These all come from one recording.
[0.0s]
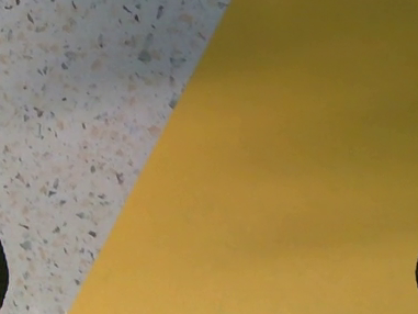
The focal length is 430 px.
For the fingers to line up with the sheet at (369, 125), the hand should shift 4.4cm right.
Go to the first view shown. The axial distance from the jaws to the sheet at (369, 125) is 3.6cm.
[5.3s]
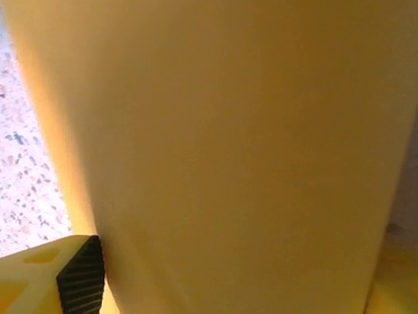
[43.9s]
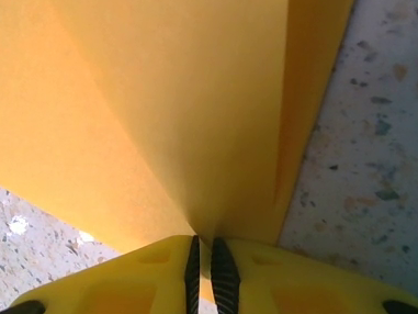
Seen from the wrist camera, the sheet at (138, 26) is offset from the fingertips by 1.4cm left.
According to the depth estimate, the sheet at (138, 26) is 8.1cm from the camera.
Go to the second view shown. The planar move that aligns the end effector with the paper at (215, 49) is 0.0cm right and 4.7cm up.
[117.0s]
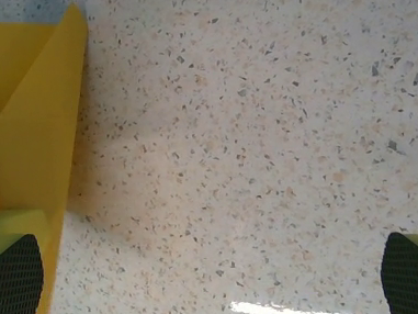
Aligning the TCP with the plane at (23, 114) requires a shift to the left.
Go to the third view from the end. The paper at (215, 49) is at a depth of 7.3cm.
